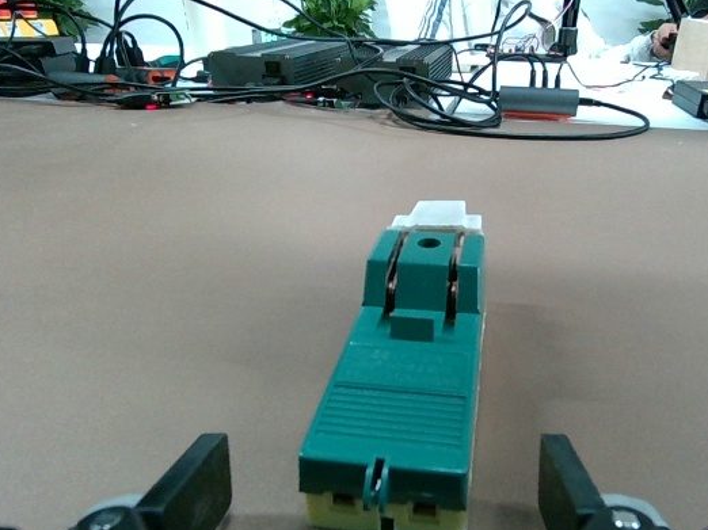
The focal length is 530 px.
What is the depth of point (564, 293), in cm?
26.0
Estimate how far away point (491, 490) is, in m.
0.16
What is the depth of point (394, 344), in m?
0.17
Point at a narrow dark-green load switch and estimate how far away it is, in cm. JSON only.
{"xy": [387, 452], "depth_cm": 13.1}
